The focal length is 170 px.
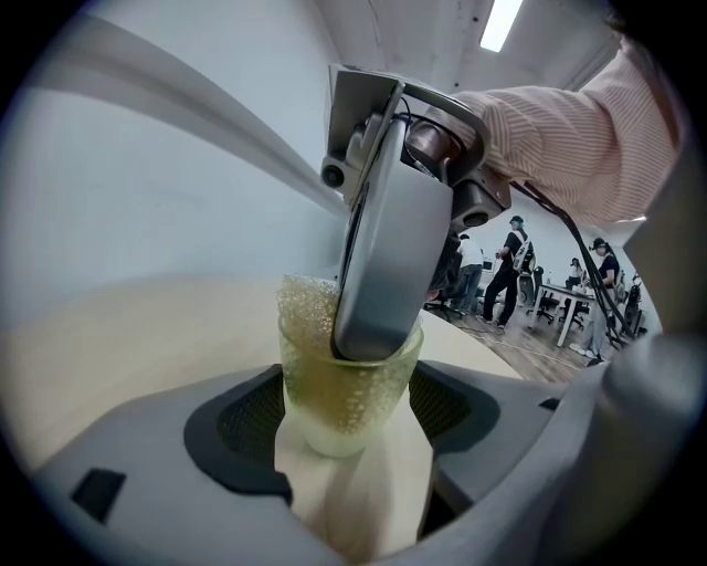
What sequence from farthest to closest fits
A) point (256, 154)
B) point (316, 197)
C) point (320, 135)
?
point (316, 197) → point (320, 135) → point (256, 154)

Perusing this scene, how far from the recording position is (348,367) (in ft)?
0.20

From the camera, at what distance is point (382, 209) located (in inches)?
2.28

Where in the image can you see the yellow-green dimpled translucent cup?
[345, 392]

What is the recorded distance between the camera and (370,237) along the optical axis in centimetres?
6.0

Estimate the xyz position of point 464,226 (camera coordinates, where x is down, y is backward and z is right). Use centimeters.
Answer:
(-4.6, -11.7, 9.2)

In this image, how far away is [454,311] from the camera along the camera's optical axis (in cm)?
231.9

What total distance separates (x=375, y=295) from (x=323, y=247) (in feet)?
6.59

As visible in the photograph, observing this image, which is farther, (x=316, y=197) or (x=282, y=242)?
(x=316, y=197)

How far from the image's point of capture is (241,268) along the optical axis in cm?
82.9

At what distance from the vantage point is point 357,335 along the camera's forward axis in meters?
0.06

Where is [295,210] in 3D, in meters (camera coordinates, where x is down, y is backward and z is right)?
(-0.585, -1.265, -0.458)

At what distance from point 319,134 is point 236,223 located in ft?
3.31

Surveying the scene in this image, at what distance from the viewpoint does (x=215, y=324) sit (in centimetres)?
22.8

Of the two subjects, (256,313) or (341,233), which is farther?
(341,233)

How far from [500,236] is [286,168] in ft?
14.73

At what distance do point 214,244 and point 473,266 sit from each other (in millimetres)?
2844

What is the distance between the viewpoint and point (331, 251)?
2.29 m
